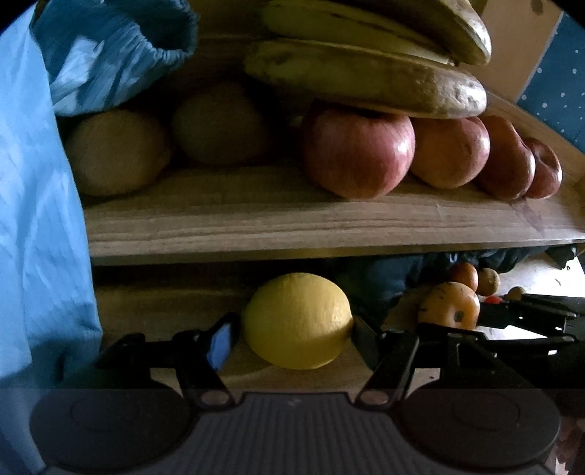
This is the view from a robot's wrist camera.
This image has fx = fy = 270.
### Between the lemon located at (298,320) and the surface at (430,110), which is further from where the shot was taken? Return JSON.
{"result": "lemon located at (298,320)"}

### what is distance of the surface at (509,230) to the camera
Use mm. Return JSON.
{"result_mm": 172}

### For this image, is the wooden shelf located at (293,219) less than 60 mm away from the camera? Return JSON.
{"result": false}

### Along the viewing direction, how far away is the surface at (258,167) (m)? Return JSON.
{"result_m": 0.153}

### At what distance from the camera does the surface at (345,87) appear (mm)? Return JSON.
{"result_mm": 94}

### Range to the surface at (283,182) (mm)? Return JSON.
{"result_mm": 151}

